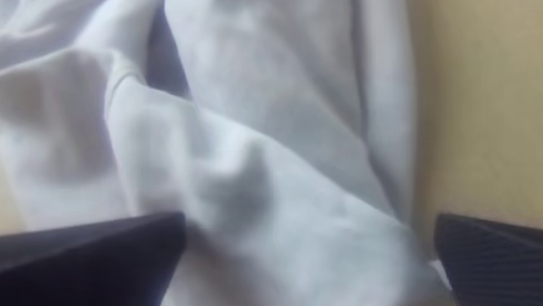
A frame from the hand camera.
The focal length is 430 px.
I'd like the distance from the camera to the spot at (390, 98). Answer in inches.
Around 6.5in.

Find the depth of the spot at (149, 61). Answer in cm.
The camera is 15.4cm from the spot at (149, 61).

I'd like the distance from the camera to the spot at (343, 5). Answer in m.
Approximately 0.161m.

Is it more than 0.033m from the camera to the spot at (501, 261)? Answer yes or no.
yes

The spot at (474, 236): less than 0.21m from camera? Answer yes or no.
yes

